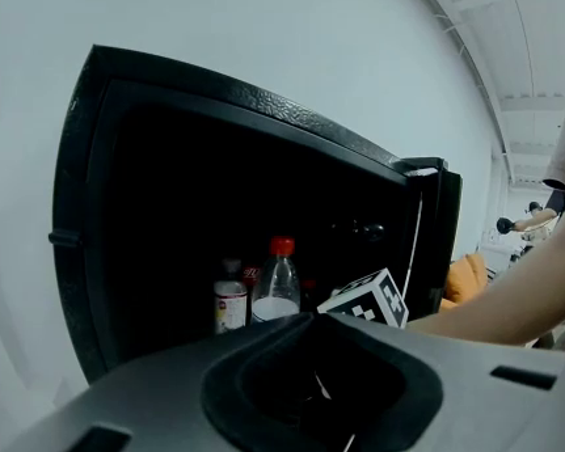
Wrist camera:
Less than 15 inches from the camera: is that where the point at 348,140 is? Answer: yes
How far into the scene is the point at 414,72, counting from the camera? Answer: approx. 28.5 inches
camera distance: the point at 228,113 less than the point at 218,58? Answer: yes
